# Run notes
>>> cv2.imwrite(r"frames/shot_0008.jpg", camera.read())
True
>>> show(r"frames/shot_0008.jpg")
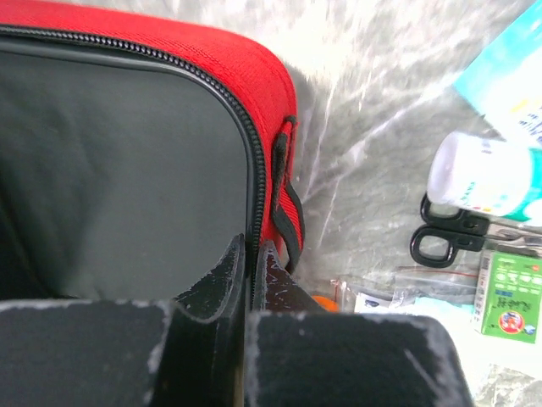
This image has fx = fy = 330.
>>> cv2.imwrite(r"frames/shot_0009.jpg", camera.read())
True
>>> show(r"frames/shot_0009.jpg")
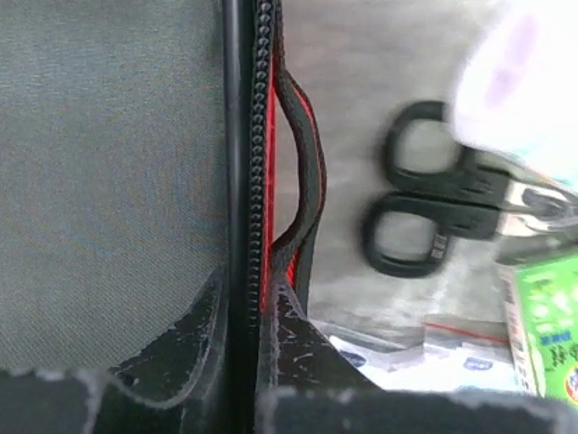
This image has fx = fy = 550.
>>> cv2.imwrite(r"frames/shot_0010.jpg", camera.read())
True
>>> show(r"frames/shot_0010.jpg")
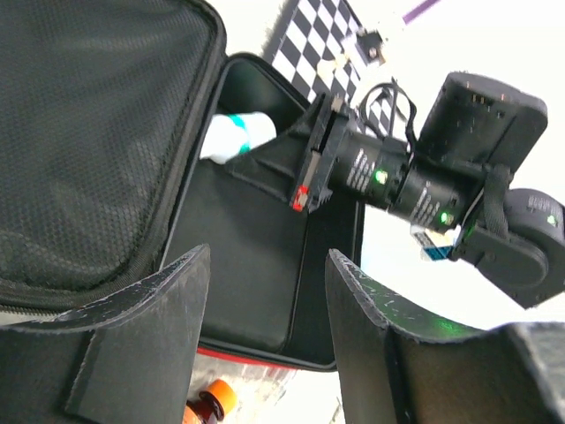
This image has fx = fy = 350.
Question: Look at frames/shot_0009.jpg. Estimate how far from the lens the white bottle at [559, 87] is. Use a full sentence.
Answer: The depth of the white bottle at [559, 87] is 134 mm.

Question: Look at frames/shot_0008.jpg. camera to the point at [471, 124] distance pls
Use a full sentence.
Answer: Along the camera's viewing axis, the point at [471, 124] is 216 mm out.

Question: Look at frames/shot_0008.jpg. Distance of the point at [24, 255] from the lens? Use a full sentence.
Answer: The point at [24, 255] lies at roughly 263 mm from the camera.

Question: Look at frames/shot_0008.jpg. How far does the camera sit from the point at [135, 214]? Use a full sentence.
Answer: Relative to the camera, the point at [135, 214] sits at a depth of 221 mm.

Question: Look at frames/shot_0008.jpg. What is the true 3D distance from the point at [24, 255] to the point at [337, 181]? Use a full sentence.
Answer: In the real scene, the point at [24, 255] and the point at [337, 181] are separated by 254 mm, point to point.

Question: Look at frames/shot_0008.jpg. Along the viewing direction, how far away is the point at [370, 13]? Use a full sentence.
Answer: The point at [370, 13] sits 210 mm from the camera.

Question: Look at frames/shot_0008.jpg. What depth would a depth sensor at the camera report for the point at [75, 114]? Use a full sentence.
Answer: Looking through the camera, the point at [75, 114] is about 198 mm away.

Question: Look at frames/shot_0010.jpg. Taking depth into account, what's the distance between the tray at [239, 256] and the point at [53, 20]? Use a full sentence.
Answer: The 3D distance between the tray at [239, 256] and the point at [53, 20] comes to 247 mm.

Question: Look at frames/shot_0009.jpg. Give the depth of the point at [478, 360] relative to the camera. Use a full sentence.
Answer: The camera is separated from the point at [478, 360] by 211 mm.

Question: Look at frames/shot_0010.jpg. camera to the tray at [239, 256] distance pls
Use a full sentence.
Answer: The distance between the camera and the tray at [239, 256] comes out to 367 mm.

